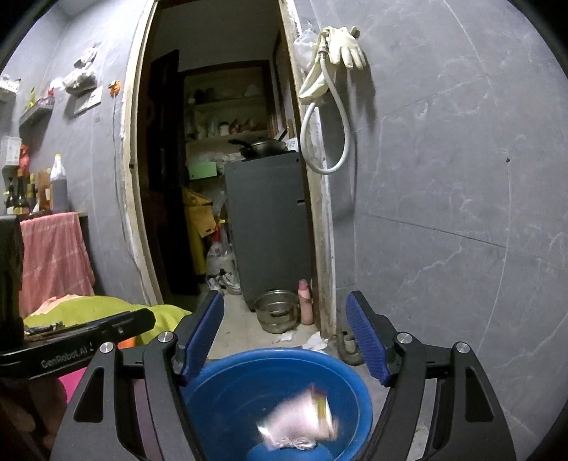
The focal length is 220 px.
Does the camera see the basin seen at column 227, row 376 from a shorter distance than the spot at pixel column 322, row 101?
Yes.

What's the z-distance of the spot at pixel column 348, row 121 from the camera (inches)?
26.5 inches.

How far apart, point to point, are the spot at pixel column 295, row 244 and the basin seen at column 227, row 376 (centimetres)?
90.3 centimetres.

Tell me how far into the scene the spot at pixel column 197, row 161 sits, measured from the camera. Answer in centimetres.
180.0 centimetres.

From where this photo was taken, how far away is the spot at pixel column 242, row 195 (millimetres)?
1073 millimetres.

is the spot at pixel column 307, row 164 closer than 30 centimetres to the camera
No.

